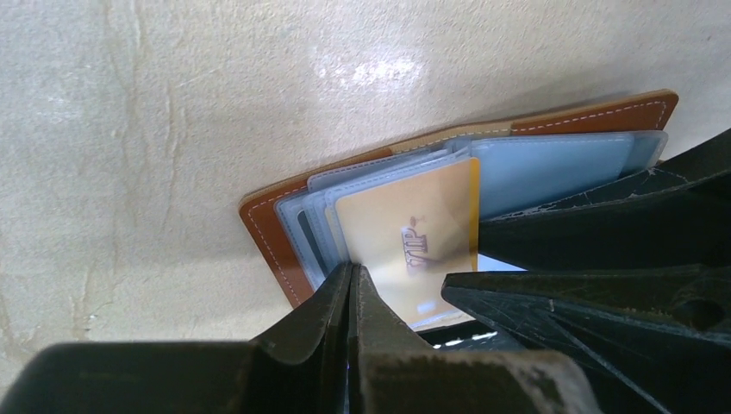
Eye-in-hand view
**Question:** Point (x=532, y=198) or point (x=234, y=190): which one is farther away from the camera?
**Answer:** That's point (x=532, y=198).

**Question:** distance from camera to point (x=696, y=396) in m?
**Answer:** Depth: 0.096 m.

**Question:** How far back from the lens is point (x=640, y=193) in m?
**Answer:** I'd say 0.125 m.

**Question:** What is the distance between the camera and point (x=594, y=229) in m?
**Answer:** It's roughly 0.132 m from the lens.

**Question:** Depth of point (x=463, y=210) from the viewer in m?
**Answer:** Point (x=463, y=210) sits about 0.145 m away.

